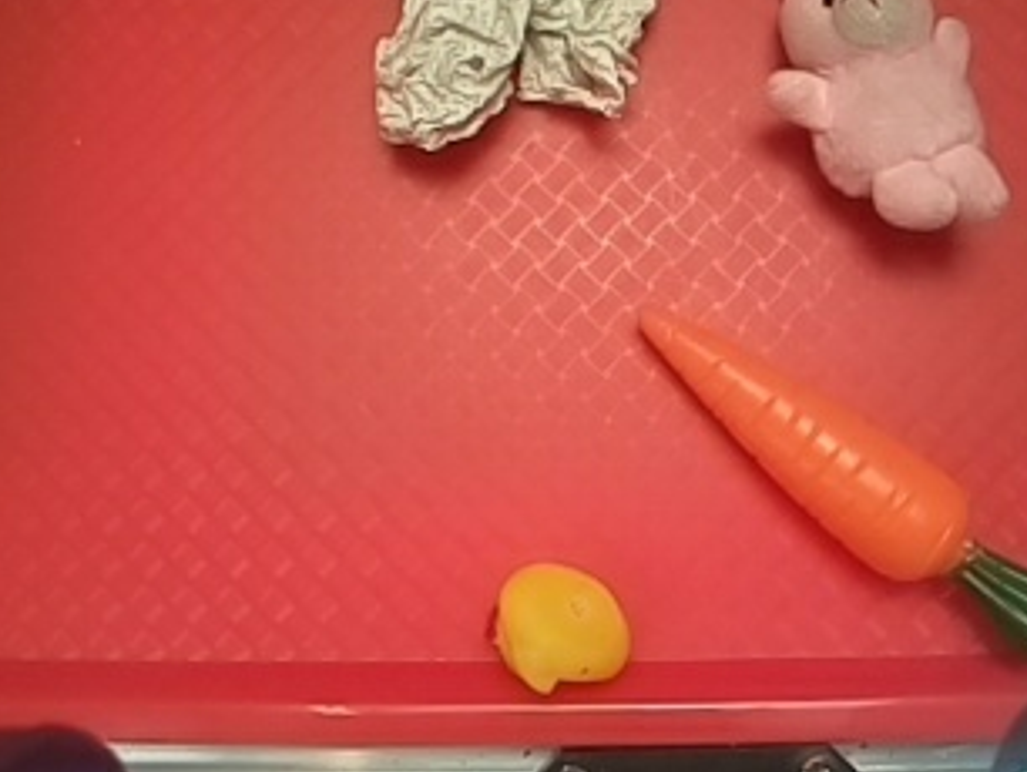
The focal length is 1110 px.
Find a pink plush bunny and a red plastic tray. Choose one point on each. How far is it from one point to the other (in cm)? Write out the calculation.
Pink plush bunny: pixel (877, 82), depth ~ 26.8 cm
Red plastic tray: pixel (182, 397), depth ~ 29.1 cm
Gap across the image ~ 19.2 cm
Depth gap = 29.1 - 26.8 = 2.3 cm
Total distance = sqrt(gap across the image**2 + depth gap**2) = sqrt(19.2**2 + 2.3**2) = 19.3 cm
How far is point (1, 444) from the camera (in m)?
0.291
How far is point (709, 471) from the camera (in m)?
0.284
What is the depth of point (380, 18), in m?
0.300
